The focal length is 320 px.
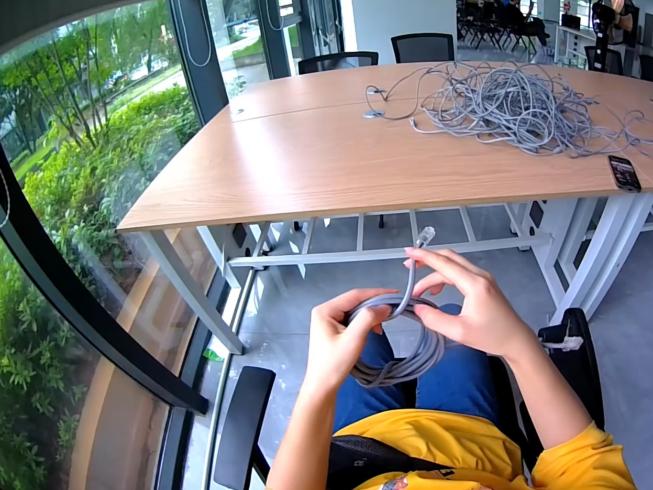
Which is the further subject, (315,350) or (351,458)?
(351,458)

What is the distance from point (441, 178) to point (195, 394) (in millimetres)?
1156

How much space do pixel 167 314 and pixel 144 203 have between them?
2.584ft

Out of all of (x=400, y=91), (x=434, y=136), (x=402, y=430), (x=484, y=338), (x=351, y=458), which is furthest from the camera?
(x=400, y=91)

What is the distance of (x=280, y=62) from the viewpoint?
229.7 cm

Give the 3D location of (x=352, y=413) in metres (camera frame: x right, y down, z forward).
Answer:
(0.036, 0.311, 0.537)

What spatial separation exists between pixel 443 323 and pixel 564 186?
53.0cm

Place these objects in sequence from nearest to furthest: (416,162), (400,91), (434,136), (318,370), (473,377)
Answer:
(318,370) < (473,377) < (416,162) < (434,136) < (400,91)

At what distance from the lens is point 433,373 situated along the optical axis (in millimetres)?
577

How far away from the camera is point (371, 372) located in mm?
351

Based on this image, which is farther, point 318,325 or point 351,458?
point 351,458

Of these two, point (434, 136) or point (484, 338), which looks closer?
point (484, 338)

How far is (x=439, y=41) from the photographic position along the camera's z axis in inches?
76.81

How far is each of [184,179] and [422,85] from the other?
0.796 metres

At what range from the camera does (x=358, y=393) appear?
22.23 inches

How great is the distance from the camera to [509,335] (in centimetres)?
25.0

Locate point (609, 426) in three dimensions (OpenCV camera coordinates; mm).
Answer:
(934, 685, 667)

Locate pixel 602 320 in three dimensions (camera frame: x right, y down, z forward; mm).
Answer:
(1131, 355, 963)

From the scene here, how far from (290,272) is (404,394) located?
1234 mm

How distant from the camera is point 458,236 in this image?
1.776 meters

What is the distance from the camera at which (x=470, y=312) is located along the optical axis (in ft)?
0.851

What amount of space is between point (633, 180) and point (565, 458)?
26.09 inches

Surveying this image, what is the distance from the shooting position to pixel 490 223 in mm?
1852
